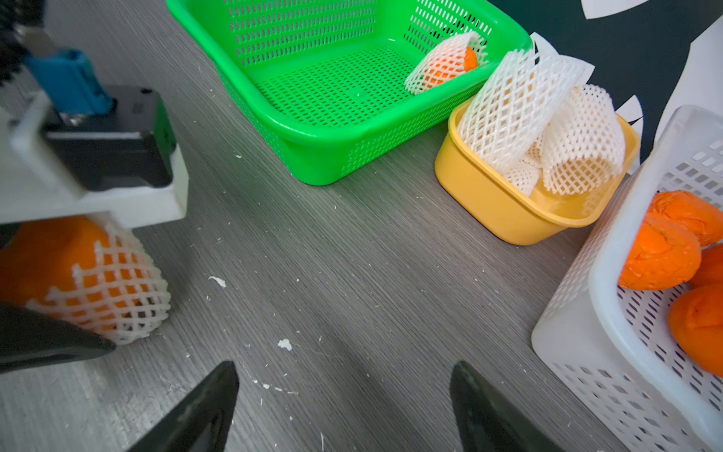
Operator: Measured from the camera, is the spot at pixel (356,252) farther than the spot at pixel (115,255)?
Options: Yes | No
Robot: Yes
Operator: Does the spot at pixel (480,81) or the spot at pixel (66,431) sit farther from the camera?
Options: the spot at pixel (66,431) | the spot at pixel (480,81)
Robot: the spot at pixel (480,81)
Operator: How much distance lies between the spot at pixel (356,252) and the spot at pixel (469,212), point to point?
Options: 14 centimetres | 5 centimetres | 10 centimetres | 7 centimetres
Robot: 14 centimetres
